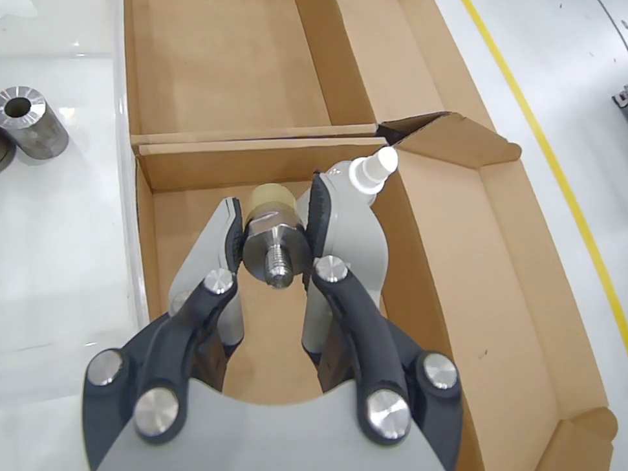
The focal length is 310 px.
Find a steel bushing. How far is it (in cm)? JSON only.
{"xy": [29, 123], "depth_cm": 22.3}
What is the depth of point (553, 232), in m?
1.339
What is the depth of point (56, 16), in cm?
26.0
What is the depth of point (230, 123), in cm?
32.3
